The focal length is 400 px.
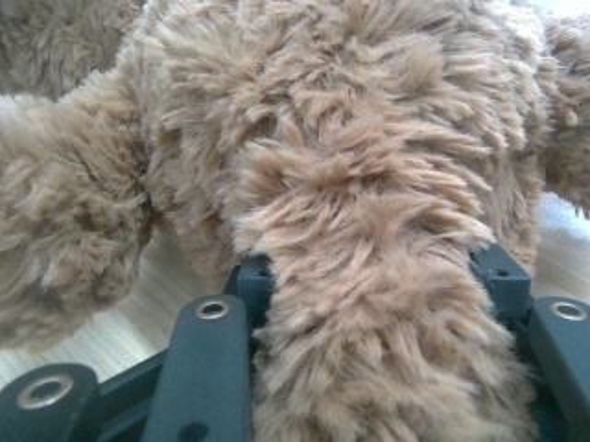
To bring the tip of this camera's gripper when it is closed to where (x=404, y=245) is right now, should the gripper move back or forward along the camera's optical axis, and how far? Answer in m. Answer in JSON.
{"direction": "back", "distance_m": 0.039}

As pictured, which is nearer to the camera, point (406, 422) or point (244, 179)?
point (406, 422)

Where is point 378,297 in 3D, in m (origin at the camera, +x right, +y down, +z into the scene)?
(0.014, 0.013, 0.067)

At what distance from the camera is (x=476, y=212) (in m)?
0.076

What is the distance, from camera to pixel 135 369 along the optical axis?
6.7 cm

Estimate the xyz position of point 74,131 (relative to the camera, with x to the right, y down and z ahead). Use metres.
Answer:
(-0.055, -0.022, 0.105)

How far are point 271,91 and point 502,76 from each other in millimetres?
50

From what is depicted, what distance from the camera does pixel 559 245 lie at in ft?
0.553

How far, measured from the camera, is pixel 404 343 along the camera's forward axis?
64 millimetres

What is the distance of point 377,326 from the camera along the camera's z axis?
0.066m

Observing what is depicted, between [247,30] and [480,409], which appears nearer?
[480,409]

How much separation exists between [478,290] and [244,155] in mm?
52

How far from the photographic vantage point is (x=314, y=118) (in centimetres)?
7.9

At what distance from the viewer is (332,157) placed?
0.077 meters

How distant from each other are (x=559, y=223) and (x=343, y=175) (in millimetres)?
154

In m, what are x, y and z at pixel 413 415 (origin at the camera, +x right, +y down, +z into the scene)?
(0.018, 0.030, 0.060)

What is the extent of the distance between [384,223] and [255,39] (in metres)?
0.048

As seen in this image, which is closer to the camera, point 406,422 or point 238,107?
point 406,422

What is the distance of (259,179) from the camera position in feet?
0.267

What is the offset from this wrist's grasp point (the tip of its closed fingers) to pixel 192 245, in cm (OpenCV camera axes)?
(-4.7, 0.1, 0.3)

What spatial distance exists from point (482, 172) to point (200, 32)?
69 millimetres

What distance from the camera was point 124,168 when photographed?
0.371ft

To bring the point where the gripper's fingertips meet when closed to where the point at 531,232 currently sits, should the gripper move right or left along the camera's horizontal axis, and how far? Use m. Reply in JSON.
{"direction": "right", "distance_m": 0.043}

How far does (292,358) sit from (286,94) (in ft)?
0.168

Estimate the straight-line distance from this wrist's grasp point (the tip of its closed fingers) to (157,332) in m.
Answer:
0.093
